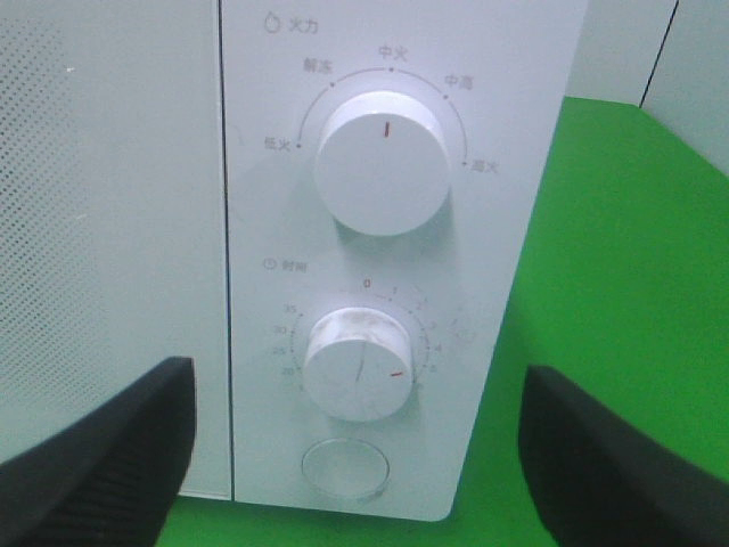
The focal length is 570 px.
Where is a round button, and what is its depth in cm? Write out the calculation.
Position in the image: (343, 468)
Edges: (302, 469), (388, 469)
Apparent span = 388 − 302 = 86 px
Actual span ≈ 3.5 cm
Distance from the camera = focal length × actual span / apparent span = 570 × 3.5 / 86 = 23.2 cm
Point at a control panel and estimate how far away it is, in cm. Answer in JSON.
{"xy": [489, 261], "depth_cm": 18.0}
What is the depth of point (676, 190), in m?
0.632
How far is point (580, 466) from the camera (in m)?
0.094
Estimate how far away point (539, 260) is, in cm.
47.5
